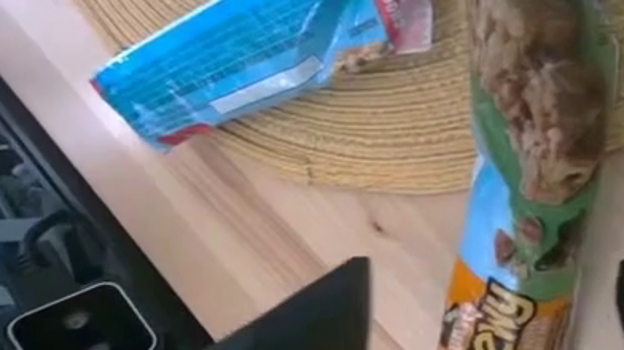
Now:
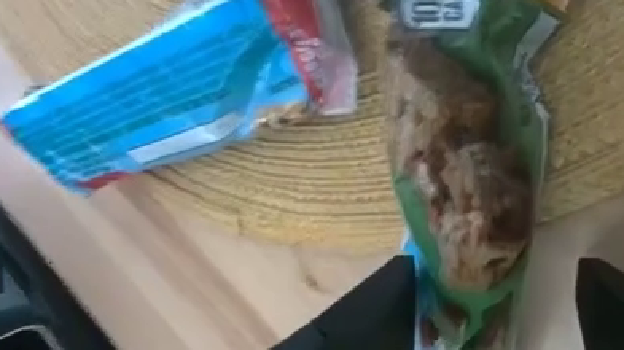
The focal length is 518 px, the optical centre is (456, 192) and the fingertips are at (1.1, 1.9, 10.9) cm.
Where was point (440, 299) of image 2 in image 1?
[516, 214]
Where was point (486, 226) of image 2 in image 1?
[564, 142]
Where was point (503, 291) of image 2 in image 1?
[577, 208]
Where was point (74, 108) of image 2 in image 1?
[164, 61]
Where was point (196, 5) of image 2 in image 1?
out of view
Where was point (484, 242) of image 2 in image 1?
[562, 157]
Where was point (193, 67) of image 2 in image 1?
[279, 13]
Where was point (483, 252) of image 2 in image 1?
[560, 167]
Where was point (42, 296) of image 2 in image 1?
[116, 257]
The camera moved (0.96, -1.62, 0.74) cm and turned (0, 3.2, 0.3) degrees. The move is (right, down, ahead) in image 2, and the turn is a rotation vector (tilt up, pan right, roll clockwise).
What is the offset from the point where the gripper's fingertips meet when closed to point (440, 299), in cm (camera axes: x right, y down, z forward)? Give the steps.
In image 1: (516, 214)
Lens distortion: small
Corrected for the turn = (516, 214) rotated by (0, -3.2, -0.3) degrees = (487, 214)
Disparity in y = 214 - 299 = -85 px
Pixels from centre = 214 - 192 = 22 px
Depth = (focal length × move down - pixels from centre × move ahead) / disparity = (518 × (-1.62) - 22 × 0.74) / (-85) = (-839.16 - 16.28) / (-85) = -855.44 / (-85) = 10.1 cm
Right of the camera = (x - centre x) × depth / focal length = (440 - 456) × 10.1 / 518 = -0.3 cm
Down from the camera = (y - centre y) × depth / focal length = (299 - 192) × 10.1 / 518 = 2.1 cm
From the fingertips = (right, down, depth) - fingertips = (-0.3, 2.1, 10.1) - (1.1, 1.9, 10.9) = (-1.4, 0.2, -0.8) cm
Between the fingers? yes
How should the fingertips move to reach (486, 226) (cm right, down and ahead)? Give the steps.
In image 1: (564, 142)
Lens distortion: small
Corrected for the turn = (564, 142) rotated by (0, -3.2, -0.3) degrees = (534, 142)
Disparity in y = 142 - 226 = -84 px
Pixels from centre = 142 - 192 = -50 px
Depth = (focal length × move down - pixels from centre × move ahead) / disparity = (518 × (-1.62) - (-50) × 0.74) / (-84) = (-839.16 - (-37)) / (-84) = -802.16 / (-84) = 9.5 cm
Right of the camera = (x - centre x) × depth / focal length = (486 - 456) × 9.5 / 518 = 0.6 cm
Down from the camera = (y - centre y) × depth / focal length = (226 - 192) × 9.5 / 518 = 0.6 cm
From the fingertips = (right, down, depth) - fingertips = (0.6, 0.6, 9.5) - (1.1, 1.9, 10.9) = (-0.5, -1.3, -1.4) cm
Between the fingers? maybe
